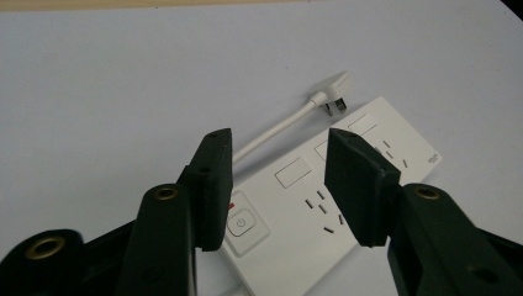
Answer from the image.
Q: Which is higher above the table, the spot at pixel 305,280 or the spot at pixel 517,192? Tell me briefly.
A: The spot at pixel 305,280 is higher.
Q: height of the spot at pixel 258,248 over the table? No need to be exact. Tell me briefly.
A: It's 1 in up.
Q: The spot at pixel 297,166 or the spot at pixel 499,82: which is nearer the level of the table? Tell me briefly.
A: It's the spot at pixel 499,82.
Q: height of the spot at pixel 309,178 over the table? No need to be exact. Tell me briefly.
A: Its height is 1 in.
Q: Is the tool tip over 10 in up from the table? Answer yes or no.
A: no
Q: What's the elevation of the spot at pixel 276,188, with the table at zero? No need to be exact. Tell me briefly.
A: Its height is 1 in.
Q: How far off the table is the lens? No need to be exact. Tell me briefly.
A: It's 8 in up.
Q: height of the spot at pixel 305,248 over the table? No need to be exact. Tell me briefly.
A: Its height is 1 in.
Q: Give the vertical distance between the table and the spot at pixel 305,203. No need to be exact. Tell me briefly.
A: It's 1 in up.
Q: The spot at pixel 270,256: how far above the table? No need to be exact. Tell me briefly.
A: It's 1 in up.
